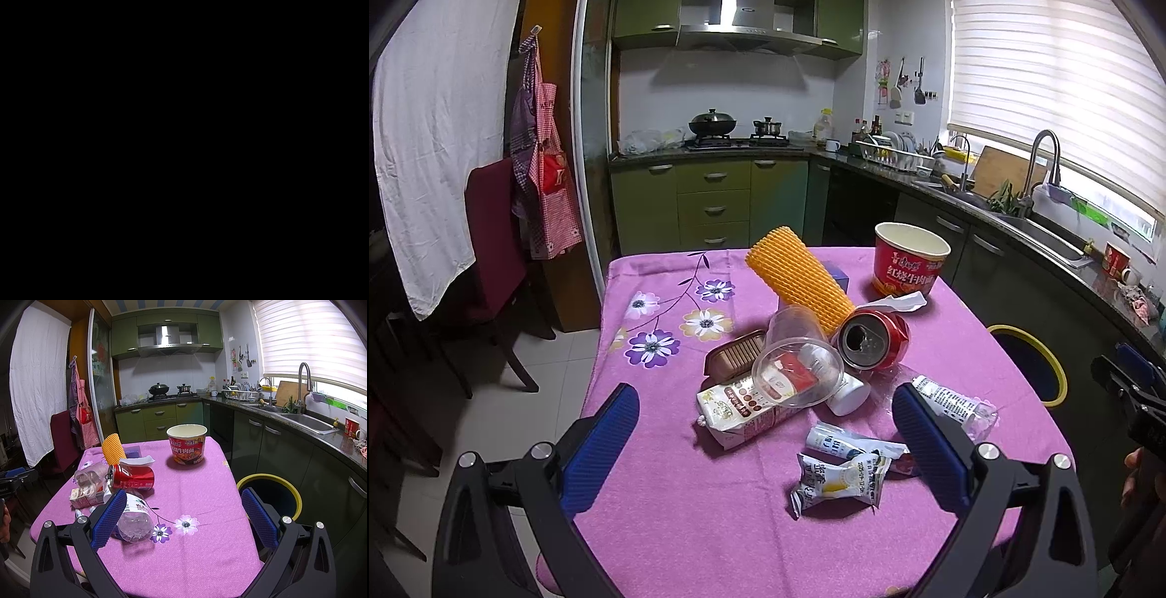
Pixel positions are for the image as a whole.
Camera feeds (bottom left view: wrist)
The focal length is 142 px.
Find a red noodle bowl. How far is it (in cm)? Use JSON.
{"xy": [187, 444], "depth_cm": 42.7}
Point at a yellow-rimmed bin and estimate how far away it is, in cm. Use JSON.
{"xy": [271, 495], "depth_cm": 43.1}
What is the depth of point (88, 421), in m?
1.205
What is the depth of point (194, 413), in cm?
199.7
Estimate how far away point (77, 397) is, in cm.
106.6
